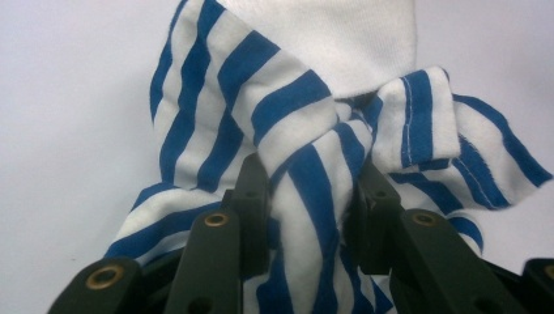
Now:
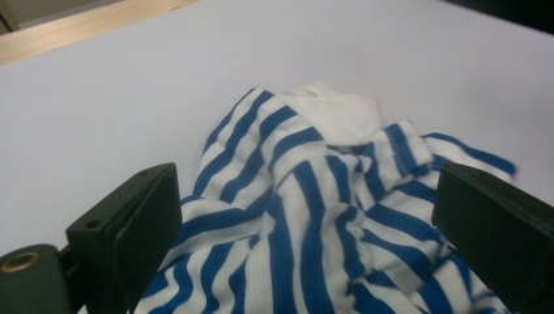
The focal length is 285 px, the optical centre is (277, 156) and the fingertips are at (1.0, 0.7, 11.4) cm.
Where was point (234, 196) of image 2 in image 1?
[217, 183]
